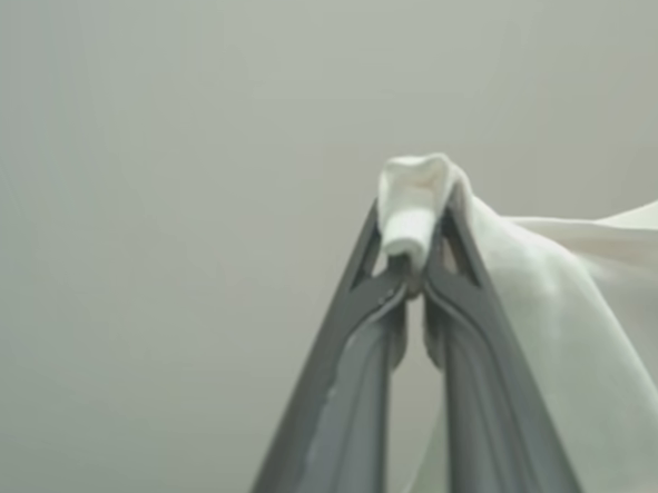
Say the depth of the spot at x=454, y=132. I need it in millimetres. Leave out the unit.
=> 635
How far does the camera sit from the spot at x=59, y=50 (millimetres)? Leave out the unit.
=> 580
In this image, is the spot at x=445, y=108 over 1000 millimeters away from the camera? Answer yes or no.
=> no
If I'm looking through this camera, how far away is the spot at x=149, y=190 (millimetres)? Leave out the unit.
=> 622
